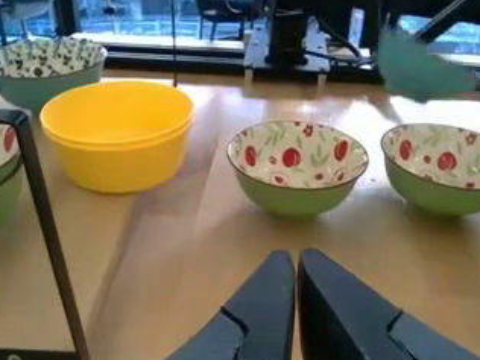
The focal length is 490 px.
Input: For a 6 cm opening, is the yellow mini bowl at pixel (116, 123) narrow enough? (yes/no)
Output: no
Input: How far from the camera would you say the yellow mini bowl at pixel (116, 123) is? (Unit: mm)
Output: approximately 437 mm
